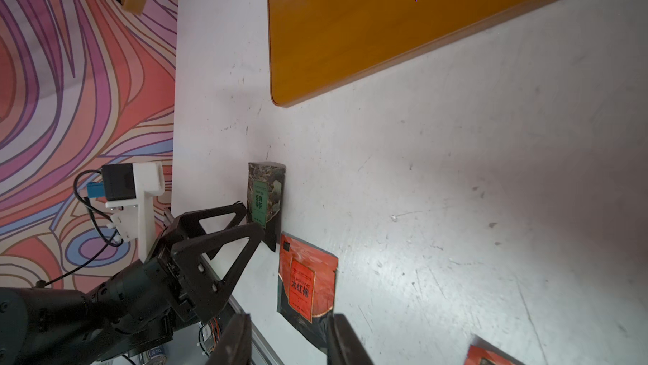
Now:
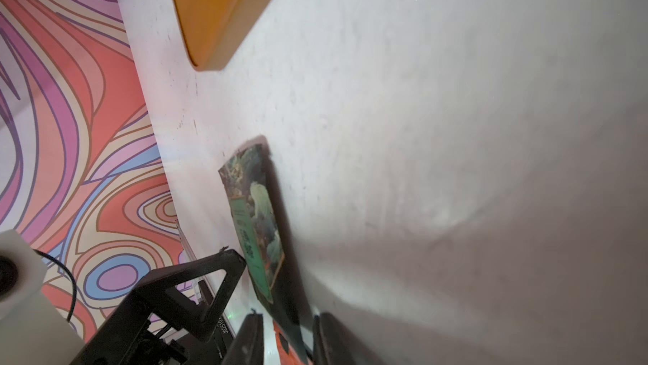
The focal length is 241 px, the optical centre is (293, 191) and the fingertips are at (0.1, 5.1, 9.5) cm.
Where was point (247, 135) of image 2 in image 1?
[288, 152]
